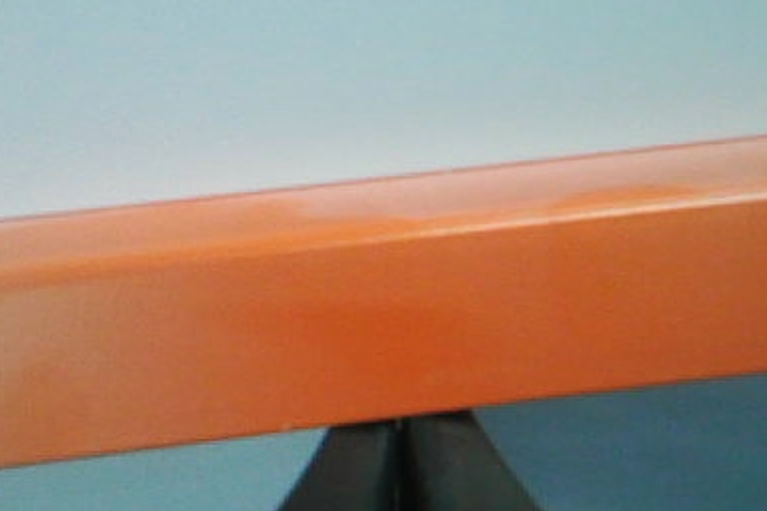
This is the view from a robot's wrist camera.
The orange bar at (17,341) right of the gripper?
no
